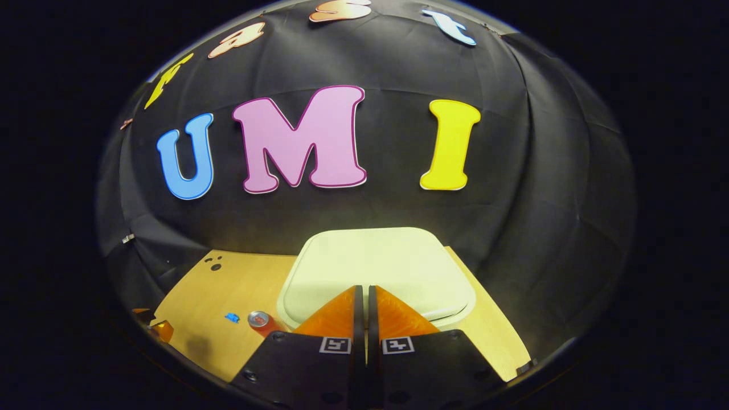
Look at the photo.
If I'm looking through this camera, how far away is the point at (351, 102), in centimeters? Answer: 36.5 cm
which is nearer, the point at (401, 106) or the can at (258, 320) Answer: The can at (258, 320)
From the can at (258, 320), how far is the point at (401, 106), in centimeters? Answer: 64.3 cm
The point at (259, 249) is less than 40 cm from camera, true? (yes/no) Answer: No
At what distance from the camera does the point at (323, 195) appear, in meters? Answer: 0.497 m
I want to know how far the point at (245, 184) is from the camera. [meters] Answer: 0.455 m
